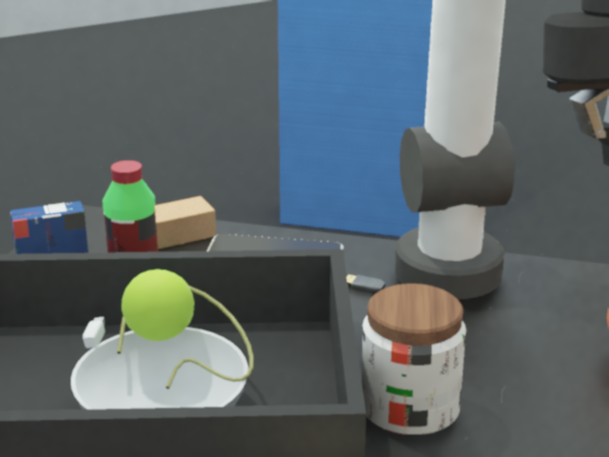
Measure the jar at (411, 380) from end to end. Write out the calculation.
Actual span ≈ 12.4 cm
Endpoints: (410, 435), (415, 284)
Apparent span = sqrt((415 - 410)^2 + (435 - 284)^2) = 151 px
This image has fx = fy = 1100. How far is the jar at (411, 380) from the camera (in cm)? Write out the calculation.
Depth = focal length * actual span / apparent span = 1100 * 12.4 / 151 = 90.3 cm
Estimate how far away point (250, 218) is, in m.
2.65
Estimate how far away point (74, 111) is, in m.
3.30
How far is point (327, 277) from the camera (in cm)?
103.4
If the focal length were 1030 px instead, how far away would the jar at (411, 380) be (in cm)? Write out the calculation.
Depth = focal length * actual span / apparent span = 1030 * 12.4 / 151 = 84.6 cm
